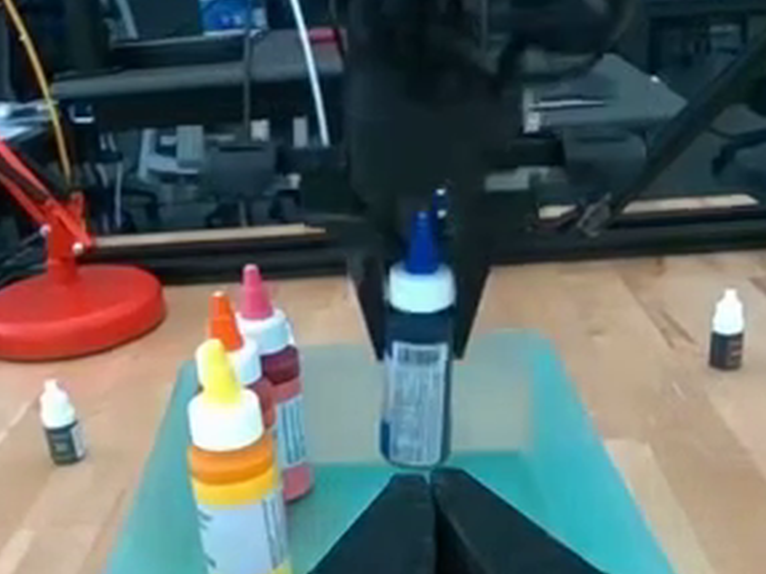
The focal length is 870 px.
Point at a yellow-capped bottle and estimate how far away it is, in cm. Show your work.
Pixel: (230, 455)
Opposite edges: (192, 486), (276, 472)
Apparent size = sqrt((276 - 192)^2 + (486 - 472)^2) = 85 px
Actual size ≈ 3.3 cm
Distance = focal length * actual size / apparent size = 870 * 3.3 / 85 = 33.8 cm
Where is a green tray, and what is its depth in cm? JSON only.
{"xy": [527, 447], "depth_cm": 46.5}
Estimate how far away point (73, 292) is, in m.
0.69
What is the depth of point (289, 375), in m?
0.41
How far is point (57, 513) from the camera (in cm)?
44.5
